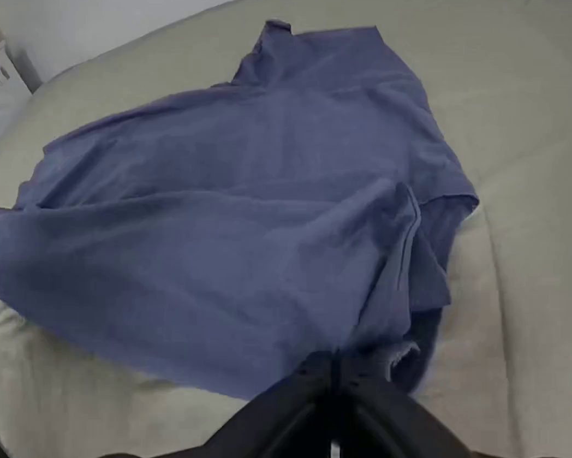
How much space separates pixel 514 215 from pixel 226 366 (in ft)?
0.717

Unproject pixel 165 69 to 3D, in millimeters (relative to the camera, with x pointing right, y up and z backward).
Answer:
(-249, 307, -538)

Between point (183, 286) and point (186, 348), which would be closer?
point (186, 348)

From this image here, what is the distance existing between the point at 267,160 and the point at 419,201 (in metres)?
0.131

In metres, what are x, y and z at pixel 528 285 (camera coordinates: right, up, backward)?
(0.146, -0.036, -0.148)

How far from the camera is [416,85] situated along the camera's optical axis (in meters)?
0.263

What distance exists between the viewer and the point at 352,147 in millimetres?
235

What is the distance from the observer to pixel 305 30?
46.1 centimetres

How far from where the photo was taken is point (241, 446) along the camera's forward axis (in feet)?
0.190

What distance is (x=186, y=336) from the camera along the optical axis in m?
0.201

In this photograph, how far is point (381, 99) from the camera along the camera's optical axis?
251mm

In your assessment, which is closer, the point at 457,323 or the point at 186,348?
the point at 457,323

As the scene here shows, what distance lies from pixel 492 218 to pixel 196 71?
491mm

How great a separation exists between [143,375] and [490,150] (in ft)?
1.059

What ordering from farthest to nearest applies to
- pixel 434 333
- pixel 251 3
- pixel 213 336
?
pixel 251 3, pixel 213 336, pixel 434 333

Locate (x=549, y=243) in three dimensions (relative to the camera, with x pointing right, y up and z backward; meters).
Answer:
(0.173, -0.011, -0.155)

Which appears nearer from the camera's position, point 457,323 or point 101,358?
point 457,323

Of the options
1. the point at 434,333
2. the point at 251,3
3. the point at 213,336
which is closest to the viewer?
the point at 434,333

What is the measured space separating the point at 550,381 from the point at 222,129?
333 millimetres

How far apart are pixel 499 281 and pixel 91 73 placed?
45.96 inches

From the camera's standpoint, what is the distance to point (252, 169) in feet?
0.847

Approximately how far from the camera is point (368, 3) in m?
0.500

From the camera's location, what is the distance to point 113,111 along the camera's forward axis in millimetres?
488
